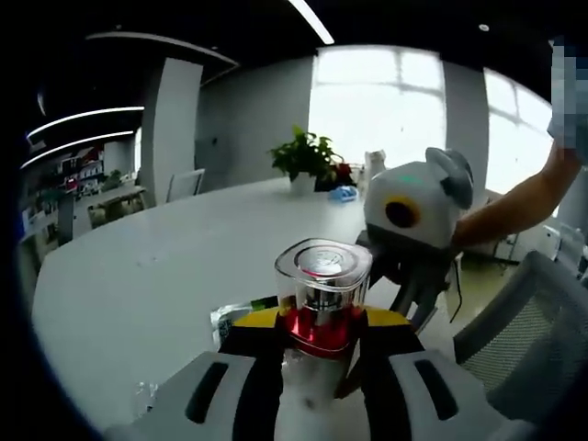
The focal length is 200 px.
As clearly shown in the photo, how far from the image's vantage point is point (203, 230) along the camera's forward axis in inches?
20.45

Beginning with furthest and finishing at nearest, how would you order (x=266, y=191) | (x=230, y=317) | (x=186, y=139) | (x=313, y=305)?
1. (x=186, y=139)
2. (x=266, y=191)
3. (x=230, y=317)
4. (x=313, y=305)

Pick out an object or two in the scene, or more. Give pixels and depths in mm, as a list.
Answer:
- potted plant (308,152): 954 mm
- skincare bottle (322,299): 78 mm
- packet (230,317): 227 mm
- white table (156,266): 312 mm

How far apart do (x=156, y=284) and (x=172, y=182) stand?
0.83m

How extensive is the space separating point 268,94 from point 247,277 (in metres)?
2.71

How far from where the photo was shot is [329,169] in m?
1.00

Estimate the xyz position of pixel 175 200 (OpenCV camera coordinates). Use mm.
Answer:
(-828, -151, 957)

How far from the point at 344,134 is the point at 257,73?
1.65 metres

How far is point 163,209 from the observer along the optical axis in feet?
2.35

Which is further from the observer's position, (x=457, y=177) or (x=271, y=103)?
(x=271, y=103)

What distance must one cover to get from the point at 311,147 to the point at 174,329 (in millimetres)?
971

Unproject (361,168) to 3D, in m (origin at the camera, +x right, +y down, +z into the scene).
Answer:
(0.434, -0.509, 1.643)

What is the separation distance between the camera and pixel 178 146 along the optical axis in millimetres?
1989

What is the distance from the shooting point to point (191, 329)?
19.7 centimetres

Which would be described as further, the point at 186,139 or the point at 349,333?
the point at 186,139

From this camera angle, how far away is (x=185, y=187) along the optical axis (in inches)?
40.39

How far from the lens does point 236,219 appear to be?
2.046 feet

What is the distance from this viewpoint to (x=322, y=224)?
611 mm
